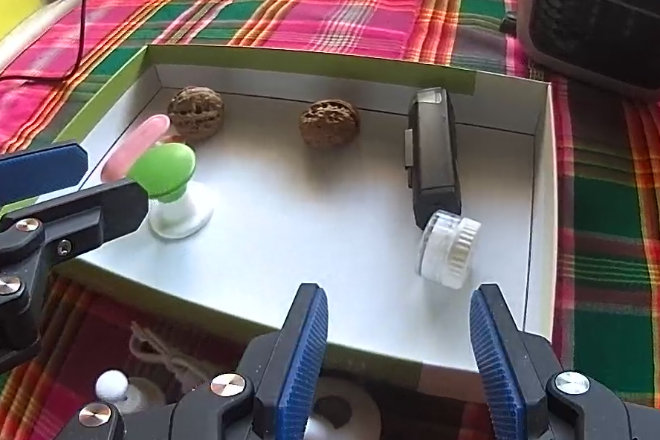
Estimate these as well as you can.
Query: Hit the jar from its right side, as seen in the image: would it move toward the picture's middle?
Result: yes
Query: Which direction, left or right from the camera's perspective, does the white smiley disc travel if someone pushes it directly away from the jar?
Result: left
